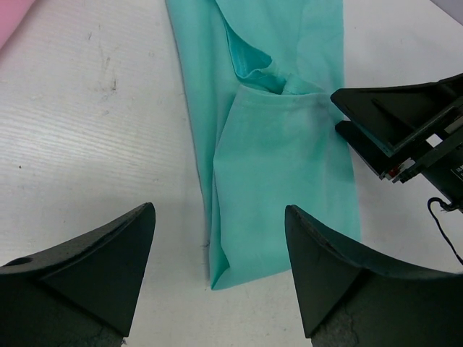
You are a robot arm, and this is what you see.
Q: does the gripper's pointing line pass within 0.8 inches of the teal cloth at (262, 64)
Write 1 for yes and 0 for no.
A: 0
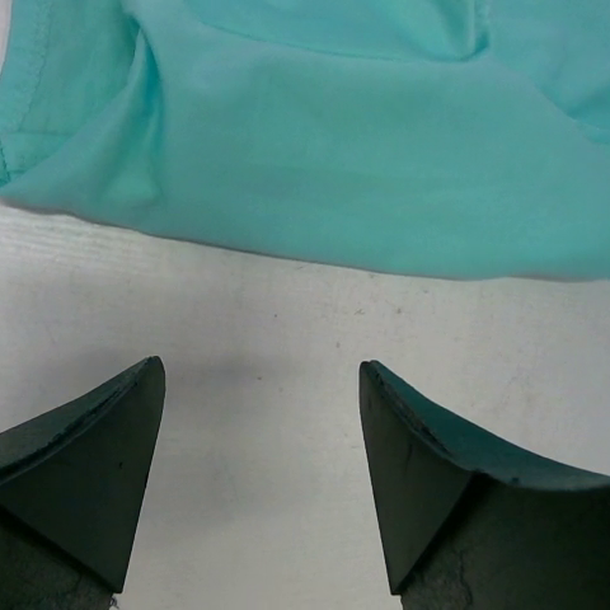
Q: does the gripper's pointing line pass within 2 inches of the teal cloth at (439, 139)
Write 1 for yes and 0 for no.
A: 0
